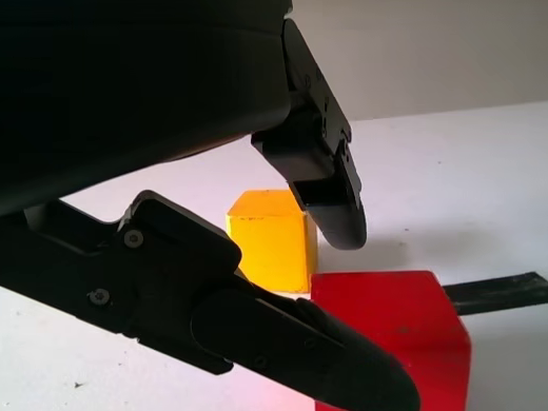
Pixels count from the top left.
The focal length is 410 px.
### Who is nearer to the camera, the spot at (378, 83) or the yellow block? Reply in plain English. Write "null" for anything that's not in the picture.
It looks like the yellow block is nearer.

